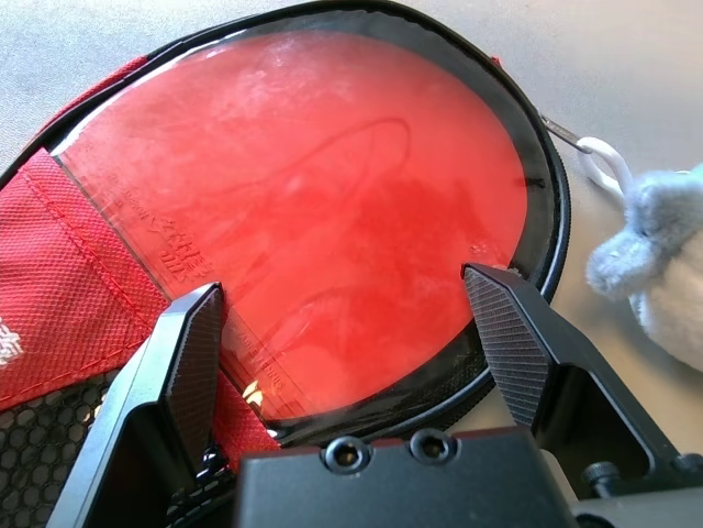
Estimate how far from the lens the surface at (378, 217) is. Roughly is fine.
14 cm

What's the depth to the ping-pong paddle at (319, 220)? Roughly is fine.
14 cm

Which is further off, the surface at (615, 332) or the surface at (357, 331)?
the surface at (615, 332)

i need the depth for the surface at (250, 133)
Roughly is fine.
15 cm

